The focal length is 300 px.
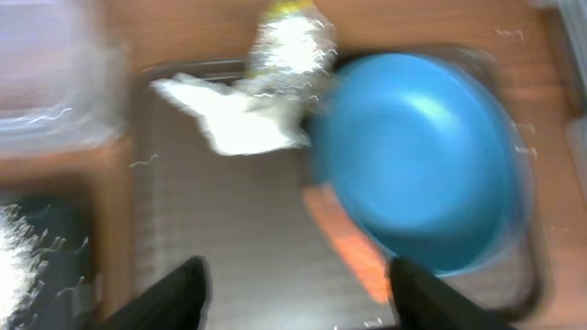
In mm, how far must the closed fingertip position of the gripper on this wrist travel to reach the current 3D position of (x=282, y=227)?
207

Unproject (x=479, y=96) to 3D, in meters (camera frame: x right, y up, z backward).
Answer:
(0.210, 0.080, -0.339)

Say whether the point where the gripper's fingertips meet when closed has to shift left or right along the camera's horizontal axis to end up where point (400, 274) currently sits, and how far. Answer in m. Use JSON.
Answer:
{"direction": "right", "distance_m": 0.031}

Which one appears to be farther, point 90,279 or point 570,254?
point 570,254

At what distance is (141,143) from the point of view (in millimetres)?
305

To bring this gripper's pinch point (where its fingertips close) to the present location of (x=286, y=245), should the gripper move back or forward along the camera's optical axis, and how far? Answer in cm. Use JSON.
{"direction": "forward", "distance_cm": 20.2}

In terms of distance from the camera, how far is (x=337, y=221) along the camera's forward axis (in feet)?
0.978

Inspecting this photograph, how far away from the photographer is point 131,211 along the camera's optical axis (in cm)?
29.3

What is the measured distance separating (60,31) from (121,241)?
0.787 feet

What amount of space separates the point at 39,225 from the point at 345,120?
0.321 meters

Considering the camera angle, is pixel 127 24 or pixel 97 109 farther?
pixel 127 24

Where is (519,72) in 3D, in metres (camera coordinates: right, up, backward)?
(0.271, 0.113, -0.357)

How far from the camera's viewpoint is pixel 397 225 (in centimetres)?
31.1

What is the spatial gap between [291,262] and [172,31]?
283mm

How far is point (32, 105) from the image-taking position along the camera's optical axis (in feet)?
0.997

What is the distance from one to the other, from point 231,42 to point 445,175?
0.280 meters

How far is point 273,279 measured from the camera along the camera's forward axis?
0.952ft

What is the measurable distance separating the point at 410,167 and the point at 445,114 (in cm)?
7.7

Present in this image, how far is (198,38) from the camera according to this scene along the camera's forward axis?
333mm

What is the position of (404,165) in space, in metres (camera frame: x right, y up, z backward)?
(0.117, 0.001, -0.323)

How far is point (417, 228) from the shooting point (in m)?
0.312

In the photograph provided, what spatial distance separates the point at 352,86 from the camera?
330 millimetres

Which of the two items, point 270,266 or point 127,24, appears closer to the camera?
point 270,266

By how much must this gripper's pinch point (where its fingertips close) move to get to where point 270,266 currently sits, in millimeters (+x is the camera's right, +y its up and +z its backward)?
(-25, -65, -197)

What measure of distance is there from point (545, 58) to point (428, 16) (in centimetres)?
15.3
